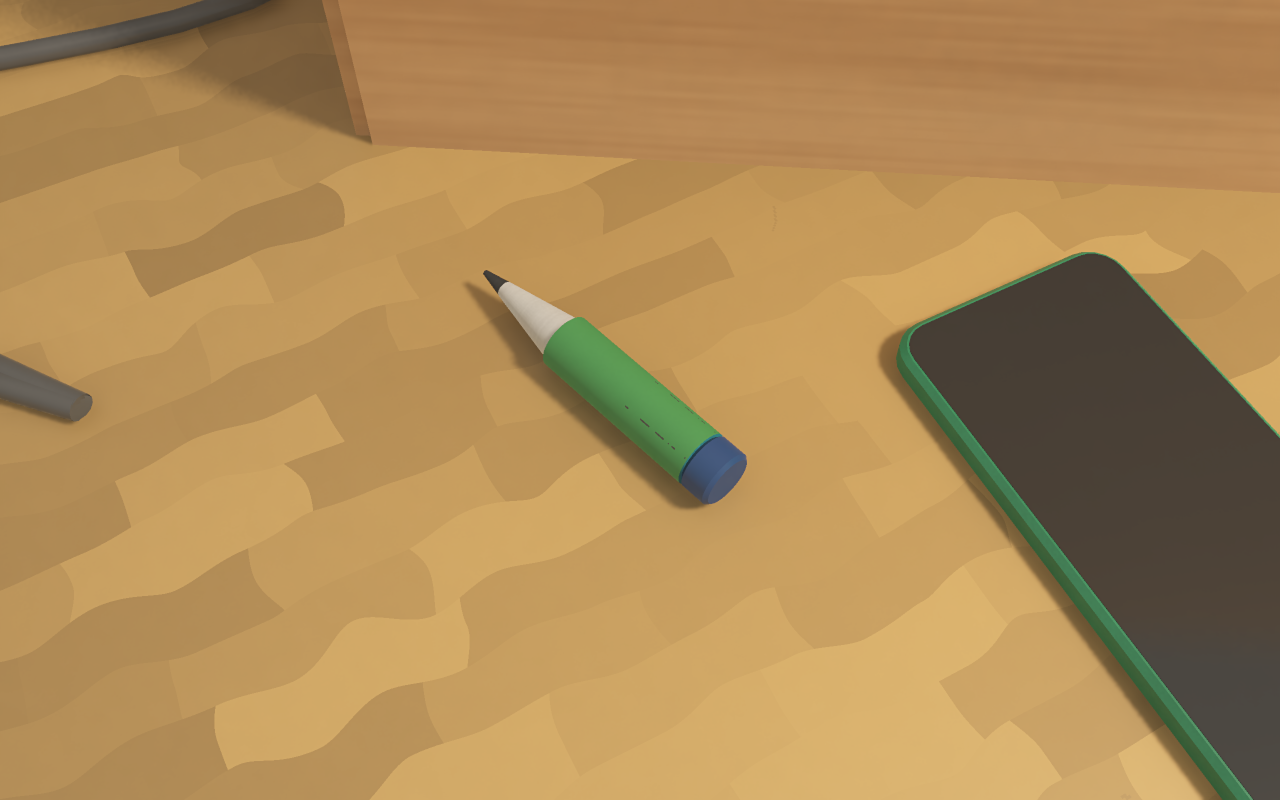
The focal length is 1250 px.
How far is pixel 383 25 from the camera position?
0.321m

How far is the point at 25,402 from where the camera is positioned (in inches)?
11.97

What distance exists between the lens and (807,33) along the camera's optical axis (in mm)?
314

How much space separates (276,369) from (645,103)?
0.120 metres

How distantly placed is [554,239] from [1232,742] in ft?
0.663

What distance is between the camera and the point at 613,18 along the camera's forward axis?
314 mm

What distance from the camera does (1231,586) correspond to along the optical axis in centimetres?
27.6

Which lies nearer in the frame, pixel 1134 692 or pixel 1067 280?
pixel 1134 692

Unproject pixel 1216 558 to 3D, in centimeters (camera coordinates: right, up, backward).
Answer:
(12.9, -3.5, -28.0)

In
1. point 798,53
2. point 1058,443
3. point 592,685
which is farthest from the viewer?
point 798,53

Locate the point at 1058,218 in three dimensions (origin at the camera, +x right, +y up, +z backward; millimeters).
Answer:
(115, 50, -345)

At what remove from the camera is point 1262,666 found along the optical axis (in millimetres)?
266

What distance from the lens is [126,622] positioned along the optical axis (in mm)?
278

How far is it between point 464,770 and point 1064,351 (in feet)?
0.574

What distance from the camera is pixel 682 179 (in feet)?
1.153

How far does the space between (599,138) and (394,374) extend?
0.297 ft

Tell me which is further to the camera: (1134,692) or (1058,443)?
(1058,443)

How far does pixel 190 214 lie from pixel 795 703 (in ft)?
0.685

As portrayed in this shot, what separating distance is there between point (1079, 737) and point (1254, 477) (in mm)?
77

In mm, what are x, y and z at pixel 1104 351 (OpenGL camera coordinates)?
(115, 12, -310)

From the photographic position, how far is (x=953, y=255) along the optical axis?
1.106 feet

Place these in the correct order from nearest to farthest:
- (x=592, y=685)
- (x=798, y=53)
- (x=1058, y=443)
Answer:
(x=592, y=685) → (x=1058, y=443) → (x=798, y=53)

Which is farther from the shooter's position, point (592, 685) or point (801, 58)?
point (801, 58)
